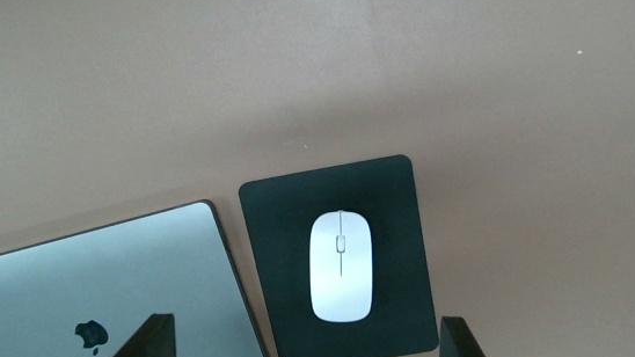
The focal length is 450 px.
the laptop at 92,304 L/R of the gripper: left
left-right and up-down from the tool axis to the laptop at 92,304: left 226 mm, down 102 mm
